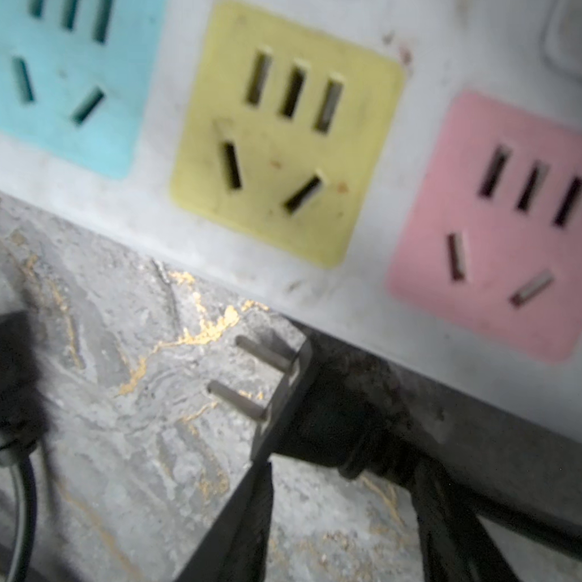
[request] To make the pink socket as far from the camera as the black plug, which way would the pink socket need to move, away from the camera or toward the camera?
A: away from the camera B: toward the camera
[reply] A: away from the camera
[request] Moving straight at a fixed speed, which of the black plug or the pink socket would take the camera fewer seconds to touch?
A: the black plug B: the pink socket
[reply] B: the pink socket
[request] Counting the black plug and the pink socket, how many lie further right in the image than the pink socket: none or one?
A: one B: none
[reply] B: none
[request] If I tell a helper to swap the pink socket with the black plug, in which direction would they carry the black plug across the image, right or left?
A: left B: right
[reply] B: right
[request] With y measured downward from the top of the image, whose center has the higher y number, the pink socket or the black plug?
A: the pink socket B: the black plug
[reply] B: the black plug
